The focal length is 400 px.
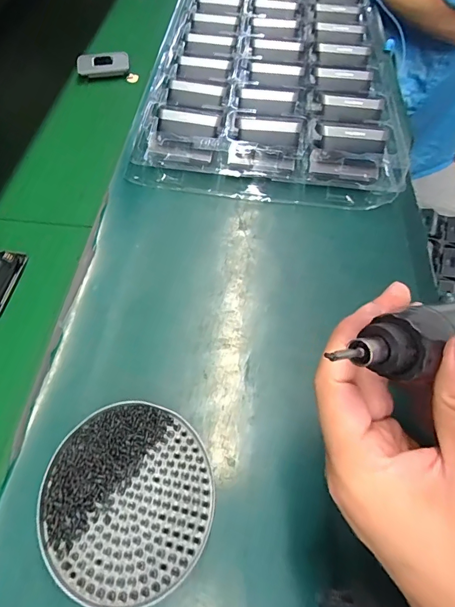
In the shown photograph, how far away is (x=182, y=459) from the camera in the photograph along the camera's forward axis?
311 millimetres

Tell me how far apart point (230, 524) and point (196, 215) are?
274 mm

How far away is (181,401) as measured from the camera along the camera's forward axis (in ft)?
1.128

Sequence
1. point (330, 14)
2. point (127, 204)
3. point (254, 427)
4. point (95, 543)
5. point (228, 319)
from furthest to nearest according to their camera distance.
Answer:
point (330, 14), point (127, 204), point (228, 319), point (254, 427), point (95, 543)

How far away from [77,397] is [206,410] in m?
0.104

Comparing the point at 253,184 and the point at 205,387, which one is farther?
the point at 253,184

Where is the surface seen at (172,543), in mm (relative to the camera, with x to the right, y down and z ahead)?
(-37, 149, 290)

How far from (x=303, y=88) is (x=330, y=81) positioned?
0.036m

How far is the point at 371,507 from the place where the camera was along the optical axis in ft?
0.603

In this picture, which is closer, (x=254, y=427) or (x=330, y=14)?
(x=254, y=427)

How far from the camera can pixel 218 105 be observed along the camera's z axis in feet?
1.454

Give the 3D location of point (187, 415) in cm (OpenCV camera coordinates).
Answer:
(-3.4, 8.4, 33.8)

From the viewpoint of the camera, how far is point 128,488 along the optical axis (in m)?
0.300

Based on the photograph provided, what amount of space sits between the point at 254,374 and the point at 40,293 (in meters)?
0.226

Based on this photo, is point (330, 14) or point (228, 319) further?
point (330, 14)

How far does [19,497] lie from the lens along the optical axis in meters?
0.299

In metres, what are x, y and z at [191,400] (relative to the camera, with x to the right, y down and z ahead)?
(-0.031, 0.074, 0.344)

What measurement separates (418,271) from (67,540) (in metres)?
0.367

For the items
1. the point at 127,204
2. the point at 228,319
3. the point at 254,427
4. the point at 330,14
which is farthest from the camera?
the point at 330,14

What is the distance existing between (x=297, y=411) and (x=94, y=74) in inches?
20.63

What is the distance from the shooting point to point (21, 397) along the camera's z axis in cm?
37.4

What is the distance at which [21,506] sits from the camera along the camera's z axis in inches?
11.70

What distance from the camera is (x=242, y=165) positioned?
43.5 cm
